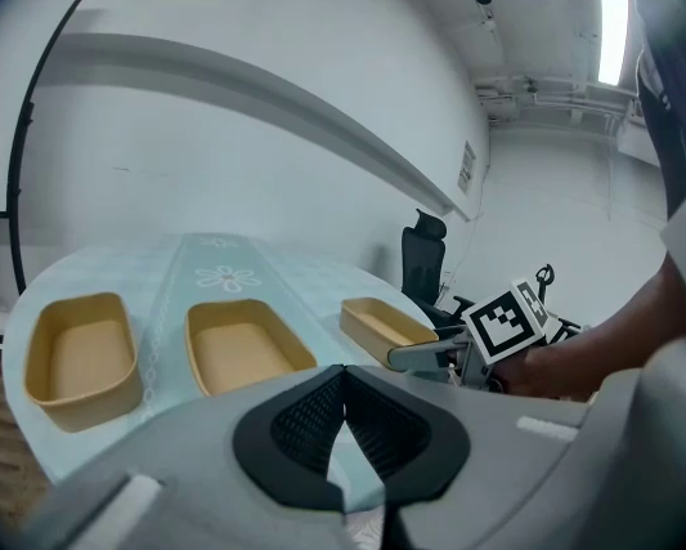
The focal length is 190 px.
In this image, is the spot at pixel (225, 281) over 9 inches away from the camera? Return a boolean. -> True
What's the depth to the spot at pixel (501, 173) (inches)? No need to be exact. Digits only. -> 84
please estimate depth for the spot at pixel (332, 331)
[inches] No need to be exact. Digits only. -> 13
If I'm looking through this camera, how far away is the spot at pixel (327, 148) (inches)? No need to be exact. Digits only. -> 40
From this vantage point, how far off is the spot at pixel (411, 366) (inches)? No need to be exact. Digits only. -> 10
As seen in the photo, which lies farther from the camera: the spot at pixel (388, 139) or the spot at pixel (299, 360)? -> spot at pixel (388, 139)
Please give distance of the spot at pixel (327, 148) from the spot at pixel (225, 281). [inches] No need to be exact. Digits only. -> 38
